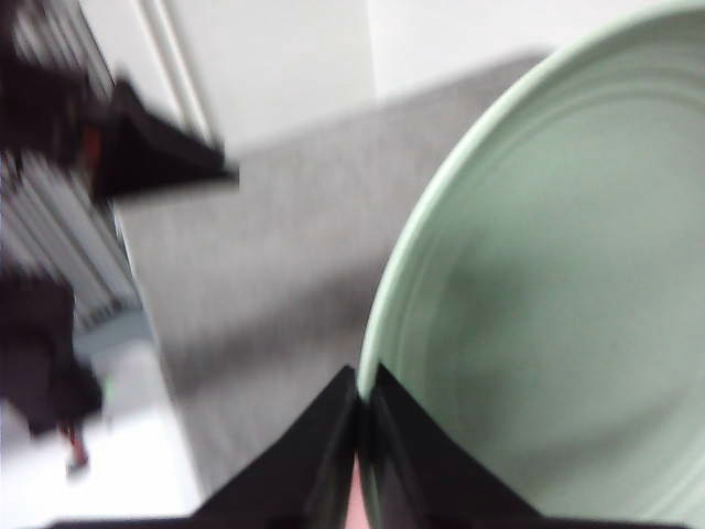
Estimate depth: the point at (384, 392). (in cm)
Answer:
10.3
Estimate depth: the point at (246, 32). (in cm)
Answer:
130.2
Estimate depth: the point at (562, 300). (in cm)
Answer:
15.4
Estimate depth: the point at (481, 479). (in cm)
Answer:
7.3
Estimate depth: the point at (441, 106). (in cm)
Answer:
78.1
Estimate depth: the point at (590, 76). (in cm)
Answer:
11.5
